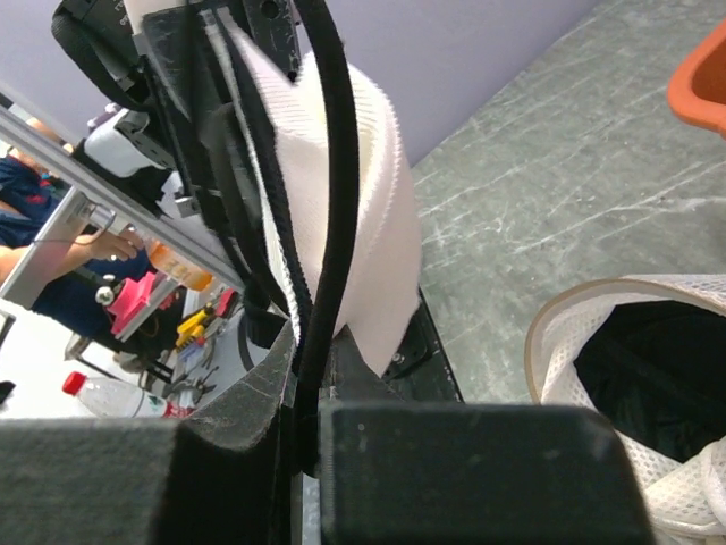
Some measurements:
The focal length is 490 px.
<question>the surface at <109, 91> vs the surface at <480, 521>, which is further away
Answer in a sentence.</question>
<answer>The surface at <109, 91> is deeper.</answer>
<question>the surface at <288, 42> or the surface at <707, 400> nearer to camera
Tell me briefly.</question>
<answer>Closer: the surface at <288, 42></answer>
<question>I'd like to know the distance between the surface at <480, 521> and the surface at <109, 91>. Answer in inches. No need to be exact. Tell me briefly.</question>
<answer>approx 13 inches</answer>
